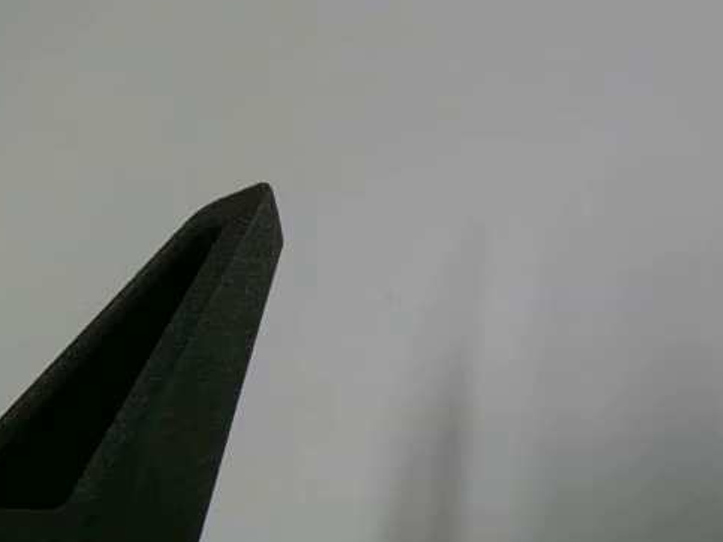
> Looking at this photo, what's the depth of the point at (66, 5)? A rough figure will do.
47 cm.
> Looking at this photo, what's the depth of the point at (476, 387)? A rough figure will do.
25 cm.
> Looking at this photo, what's the depth of the point at (698, 416)? A rough figure will do.
23 cm.
> Looking at this photo, what's the depth of the point at (578, 381)? A rough figure will do.
24 cm.
> Looking at this photo, what's the depth of the point at (590, 113)? A rough figure will do.
33 cm.
> Looking at this photo, what's the depth of the point at (539, 512)? A rough figure will do.
22 cm.
